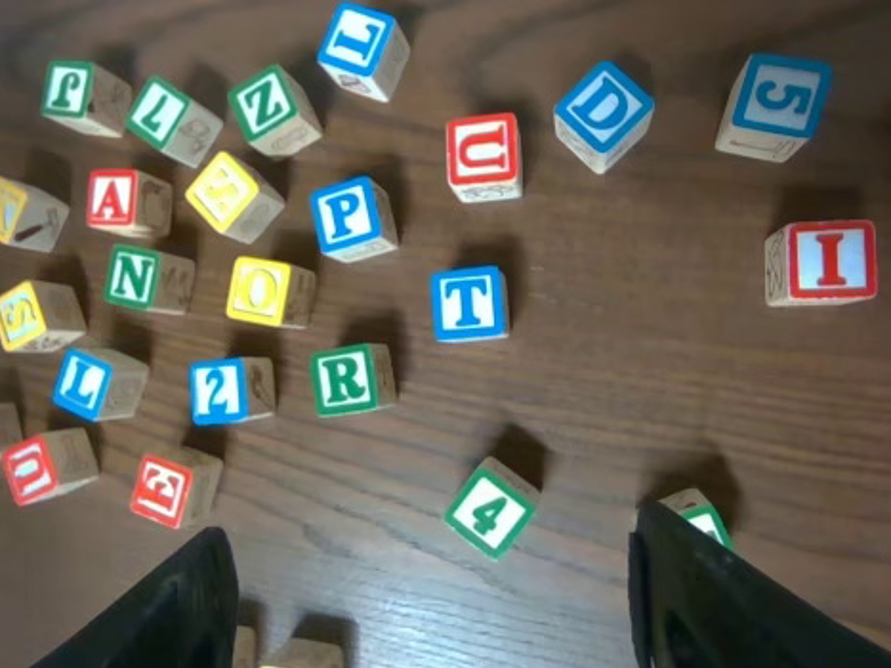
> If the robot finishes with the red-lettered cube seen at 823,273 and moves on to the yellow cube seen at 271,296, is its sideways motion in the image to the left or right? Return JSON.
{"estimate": "left"}
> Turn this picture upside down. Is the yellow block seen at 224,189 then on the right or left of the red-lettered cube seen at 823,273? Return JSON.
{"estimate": "right"}
